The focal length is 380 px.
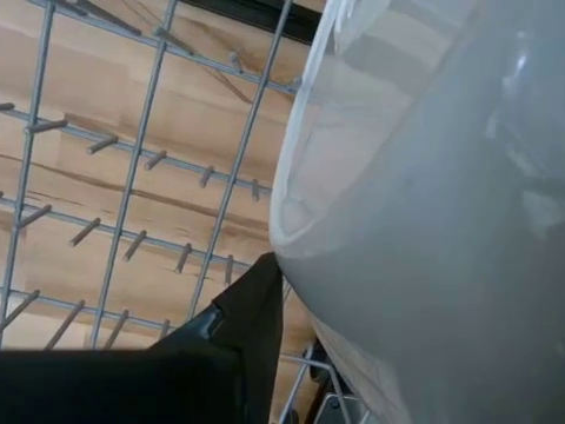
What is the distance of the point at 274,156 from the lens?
0.310 m

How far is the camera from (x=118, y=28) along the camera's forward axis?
0.273 metres

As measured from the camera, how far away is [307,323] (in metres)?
0.354

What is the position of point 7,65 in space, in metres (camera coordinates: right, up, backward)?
(-0.193, 0.103, -0.272)

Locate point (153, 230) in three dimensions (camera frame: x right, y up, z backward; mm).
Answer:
(-105, -15, -317)

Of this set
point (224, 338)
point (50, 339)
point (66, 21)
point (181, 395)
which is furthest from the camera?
point (50, 339)

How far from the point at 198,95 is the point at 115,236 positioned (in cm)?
12.3

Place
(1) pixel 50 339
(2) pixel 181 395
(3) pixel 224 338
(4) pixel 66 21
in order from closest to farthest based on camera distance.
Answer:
1. (2) pixel 181 395
2. (3) pixel 224 338
3. (4) pixel 66 21
4. (1) pixel 50 339

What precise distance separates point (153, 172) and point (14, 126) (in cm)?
10.3

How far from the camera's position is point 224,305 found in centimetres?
7.5

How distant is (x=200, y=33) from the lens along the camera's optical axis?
0.917ft

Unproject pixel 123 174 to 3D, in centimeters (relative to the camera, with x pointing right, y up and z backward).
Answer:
(-12.4, 2.9, -30.2)

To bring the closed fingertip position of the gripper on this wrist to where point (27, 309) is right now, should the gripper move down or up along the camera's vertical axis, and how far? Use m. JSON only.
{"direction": "down", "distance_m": 0.063}

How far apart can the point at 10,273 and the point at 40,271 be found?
2.3 centimetres

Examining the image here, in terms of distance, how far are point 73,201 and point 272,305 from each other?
0.274 m

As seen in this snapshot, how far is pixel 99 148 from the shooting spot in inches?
11.35

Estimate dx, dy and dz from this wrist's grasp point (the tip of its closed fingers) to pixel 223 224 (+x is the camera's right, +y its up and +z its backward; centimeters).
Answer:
(-6.2, 0.8, -21.4)

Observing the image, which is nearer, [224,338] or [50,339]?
[224,338]

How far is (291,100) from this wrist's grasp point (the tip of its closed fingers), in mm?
218

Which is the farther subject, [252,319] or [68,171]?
[68,171]

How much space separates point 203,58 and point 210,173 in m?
0.086

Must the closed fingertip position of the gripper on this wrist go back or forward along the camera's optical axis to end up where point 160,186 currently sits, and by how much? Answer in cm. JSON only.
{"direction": "forward", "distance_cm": 19.9}

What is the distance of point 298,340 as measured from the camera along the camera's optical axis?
359mm

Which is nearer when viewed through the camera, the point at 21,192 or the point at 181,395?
the point at 181,395

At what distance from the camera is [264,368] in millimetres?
77

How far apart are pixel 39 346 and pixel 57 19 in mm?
266

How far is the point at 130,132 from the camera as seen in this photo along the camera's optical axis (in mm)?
294
